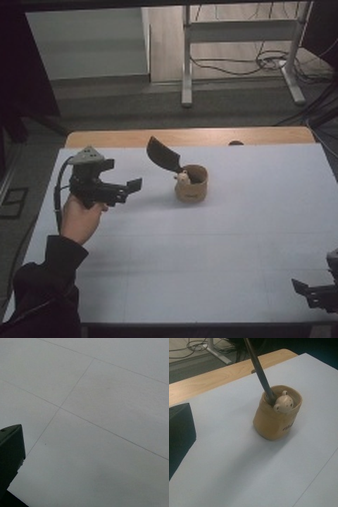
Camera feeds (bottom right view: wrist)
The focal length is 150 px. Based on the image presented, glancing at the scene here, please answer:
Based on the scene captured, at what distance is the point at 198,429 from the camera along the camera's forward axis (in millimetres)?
297

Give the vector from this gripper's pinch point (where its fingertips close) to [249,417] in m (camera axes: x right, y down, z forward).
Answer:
(-0.018, -0.005, 0.226)

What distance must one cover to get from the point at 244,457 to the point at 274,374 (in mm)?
293

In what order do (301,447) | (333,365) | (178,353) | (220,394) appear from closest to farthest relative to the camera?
(301,447) → (220,394) → (333,365) → (178,353)

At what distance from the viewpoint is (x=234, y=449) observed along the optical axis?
0.912 feet

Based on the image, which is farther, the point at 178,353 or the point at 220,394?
the point at 178,353

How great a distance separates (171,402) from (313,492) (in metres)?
0.35

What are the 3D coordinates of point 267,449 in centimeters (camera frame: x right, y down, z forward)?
(2.6, 5.1, 28.6)

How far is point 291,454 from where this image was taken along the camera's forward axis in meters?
0.28

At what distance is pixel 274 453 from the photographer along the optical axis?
0.928 feet

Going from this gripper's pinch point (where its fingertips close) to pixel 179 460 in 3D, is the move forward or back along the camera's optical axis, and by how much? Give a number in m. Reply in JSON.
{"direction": "back", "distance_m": 0.033}

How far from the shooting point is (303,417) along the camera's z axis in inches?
14.04

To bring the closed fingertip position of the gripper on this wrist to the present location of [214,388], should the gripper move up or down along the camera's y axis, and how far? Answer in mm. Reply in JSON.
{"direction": "up", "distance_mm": 88}

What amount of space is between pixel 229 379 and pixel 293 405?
0.786 ft

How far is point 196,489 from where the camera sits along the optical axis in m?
0.23

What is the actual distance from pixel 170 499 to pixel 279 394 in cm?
24.4

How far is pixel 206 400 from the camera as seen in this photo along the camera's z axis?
353 millimetres

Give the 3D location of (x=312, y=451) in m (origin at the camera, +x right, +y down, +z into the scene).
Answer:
(0.116, 0.057, 0.295)

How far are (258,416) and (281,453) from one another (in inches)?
3.23

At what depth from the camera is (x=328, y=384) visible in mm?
469

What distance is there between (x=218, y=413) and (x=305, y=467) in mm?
206

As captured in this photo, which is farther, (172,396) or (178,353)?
(178,353)

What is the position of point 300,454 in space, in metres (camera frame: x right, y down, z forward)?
(0.090, 0.061, 0.287)

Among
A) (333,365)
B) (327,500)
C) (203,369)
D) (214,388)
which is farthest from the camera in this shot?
(203,369)

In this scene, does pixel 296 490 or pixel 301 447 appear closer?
pixel 296 490

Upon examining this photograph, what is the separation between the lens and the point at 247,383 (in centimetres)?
41.6

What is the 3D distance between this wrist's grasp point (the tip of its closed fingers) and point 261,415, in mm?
169
